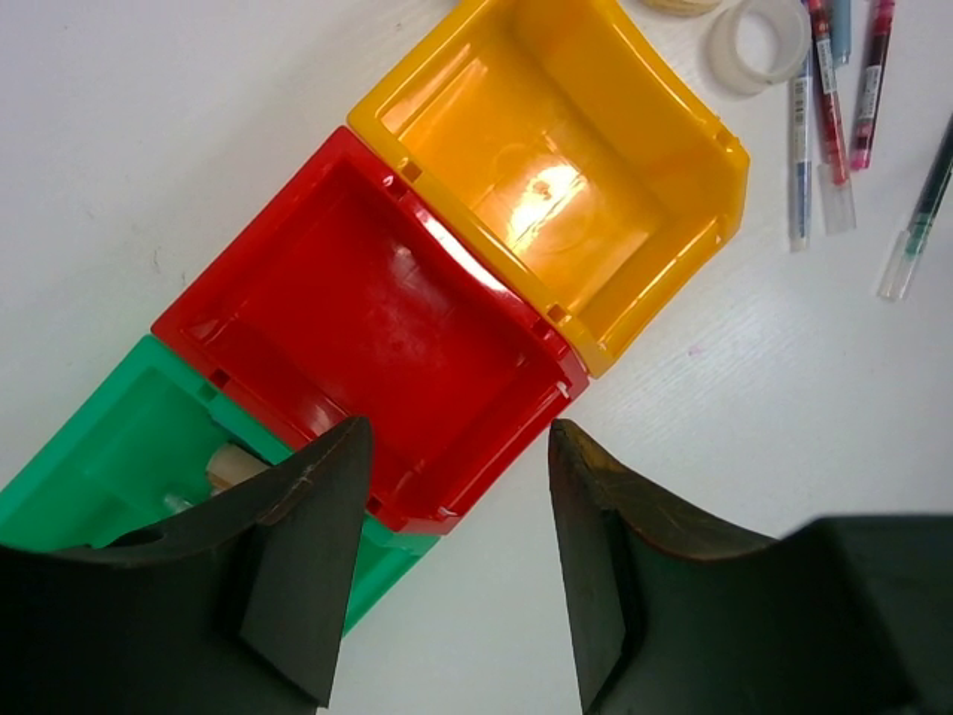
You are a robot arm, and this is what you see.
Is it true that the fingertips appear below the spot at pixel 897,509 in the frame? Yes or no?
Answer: No.
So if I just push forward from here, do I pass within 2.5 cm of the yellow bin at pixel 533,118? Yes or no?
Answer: No
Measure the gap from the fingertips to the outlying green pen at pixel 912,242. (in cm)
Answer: Roughly 36.7 cm.
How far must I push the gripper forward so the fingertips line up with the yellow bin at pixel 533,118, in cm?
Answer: 22.4 cm in the pointing direction.
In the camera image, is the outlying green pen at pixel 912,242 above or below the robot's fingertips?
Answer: In the camera image, the outlying green pen at pixel 912,242 is above the robot's fingertips.
